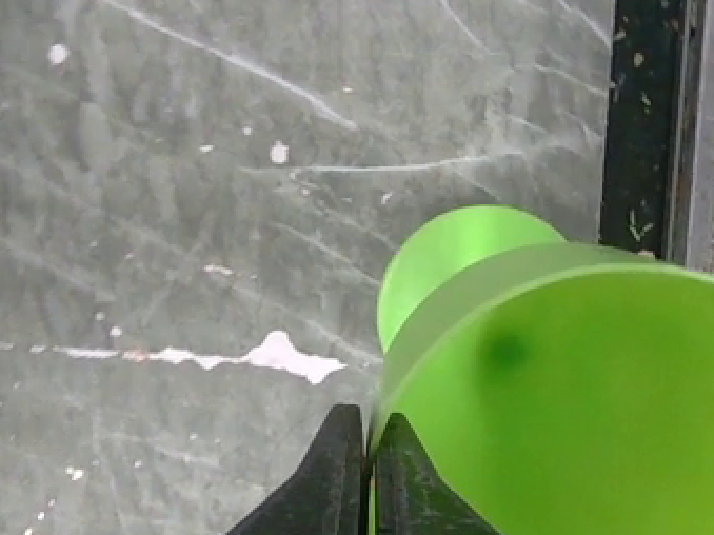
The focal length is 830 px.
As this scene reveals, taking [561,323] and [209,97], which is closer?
[561,323]

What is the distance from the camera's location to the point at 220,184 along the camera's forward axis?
335 millimetres

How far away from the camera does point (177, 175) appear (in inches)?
13.16

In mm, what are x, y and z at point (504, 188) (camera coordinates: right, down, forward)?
(61, -32, 340)

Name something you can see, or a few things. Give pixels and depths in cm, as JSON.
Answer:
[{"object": "green cup", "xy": [637, 428], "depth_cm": 17.9}]

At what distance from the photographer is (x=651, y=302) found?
0.535 ft

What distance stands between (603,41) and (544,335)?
0.647 feet

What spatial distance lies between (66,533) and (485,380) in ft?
0.700

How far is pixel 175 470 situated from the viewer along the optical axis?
1.084 ft

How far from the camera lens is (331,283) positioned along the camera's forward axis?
1.101 feet

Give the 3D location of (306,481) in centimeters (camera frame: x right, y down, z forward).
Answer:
(-0.7, 2.8, 10.6)

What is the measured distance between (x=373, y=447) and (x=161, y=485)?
0.756 ft

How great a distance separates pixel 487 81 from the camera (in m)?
0.341

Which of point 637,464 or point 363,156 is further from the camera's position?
point 363,156

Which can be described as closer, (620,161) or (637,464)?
(637,464)

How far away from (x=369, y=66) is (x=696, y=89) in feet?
0.453

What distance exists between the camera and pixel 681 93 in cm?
35.3

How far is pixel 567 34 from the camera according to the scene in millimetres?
344
